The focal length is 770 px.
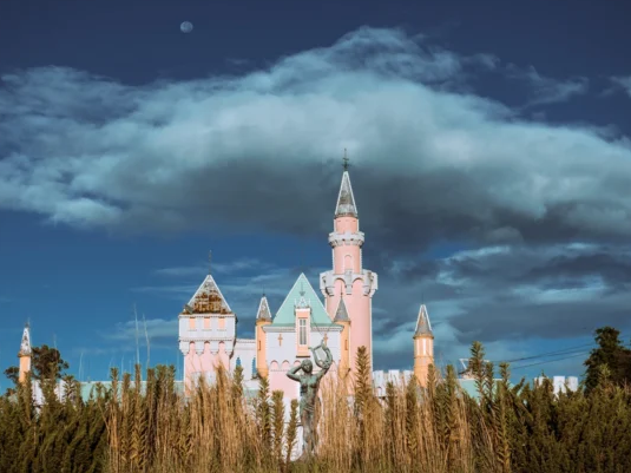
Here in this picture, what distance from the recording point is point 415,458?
38.1ft

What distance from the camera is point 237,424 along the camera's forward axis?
11975mm

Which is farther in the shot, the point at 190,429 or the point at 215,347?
the point at 215,347

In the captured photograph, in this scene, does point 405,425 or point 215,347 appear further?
point 215,347

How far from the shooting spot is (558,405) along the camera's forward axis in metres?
12.6

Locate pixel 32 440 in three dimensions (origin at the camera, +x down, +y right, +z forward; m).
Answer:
(3.00, -4.15, 11.22)

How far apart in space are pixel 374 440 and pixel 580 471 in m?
3.41

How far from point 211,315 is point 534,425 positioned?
3797 centimetres

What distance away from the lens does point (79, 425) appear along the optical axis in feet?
38.0

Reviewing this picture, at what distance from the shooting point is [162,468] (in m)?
11.5

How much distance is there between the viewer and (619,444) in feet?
41.4

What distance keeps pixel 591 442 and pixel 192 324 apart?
38599mm

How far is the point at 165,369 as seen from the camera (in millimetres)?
12772

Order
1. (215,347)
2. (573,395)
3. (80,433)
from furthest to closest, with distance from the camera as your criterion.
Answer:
(215,347) > (573,395) > (80,433)

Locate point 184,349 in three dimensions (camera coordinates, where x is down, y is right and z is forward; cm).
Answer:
(716, -827, 4842)

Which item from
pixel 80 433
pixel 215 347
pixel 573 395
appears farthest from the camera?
pixel 215 347

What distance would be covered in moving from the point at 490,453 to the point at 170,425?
4.97 meters

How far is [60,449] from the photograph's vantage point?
11262 mm

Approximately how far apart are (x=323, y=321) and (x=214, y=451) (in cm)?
3287

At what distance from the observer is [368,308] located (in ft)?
168

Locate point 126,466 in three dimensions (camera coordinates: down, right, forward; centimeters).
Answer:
(344, -282, 1144)

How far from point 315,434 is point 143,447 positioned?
2763mm
